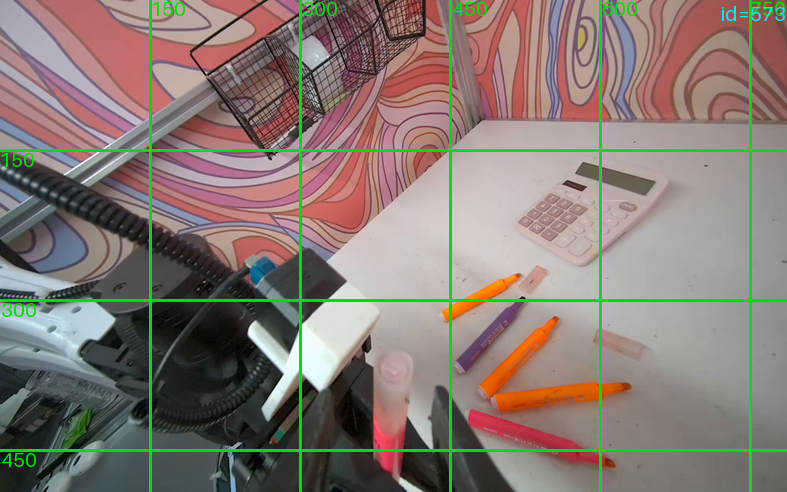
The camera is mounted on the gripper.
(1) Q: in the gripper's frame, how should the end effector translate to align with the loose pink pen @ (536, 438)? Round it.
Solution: right by 0.15 m / down by 0.18 m
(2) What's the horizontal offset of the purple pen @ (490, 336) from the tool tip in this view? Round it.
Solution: right by 0.14 m
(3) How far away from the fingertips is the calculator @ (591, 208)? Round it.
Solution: 0.42 m
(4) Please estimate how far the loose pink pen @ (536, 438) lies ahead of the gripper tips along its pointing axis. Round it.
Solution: 0.09 m
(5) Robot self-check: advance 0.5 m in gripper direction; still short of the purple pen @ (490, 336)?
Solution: no
